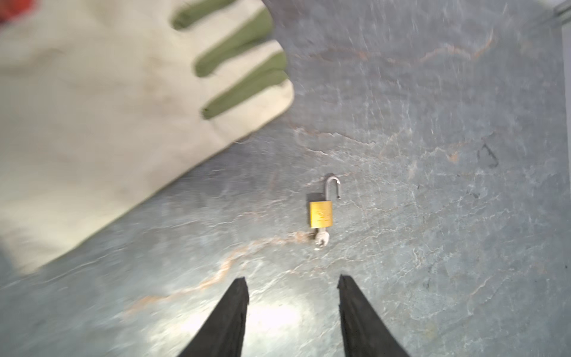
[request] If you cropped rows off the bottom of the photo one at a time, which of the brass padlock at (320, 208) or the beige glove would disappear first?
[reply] The brass padlock.
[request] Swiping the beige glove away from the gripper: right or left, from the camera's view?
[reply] Left.
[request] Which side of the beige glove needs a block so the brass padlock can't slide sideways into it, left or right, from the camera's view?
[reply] Right.
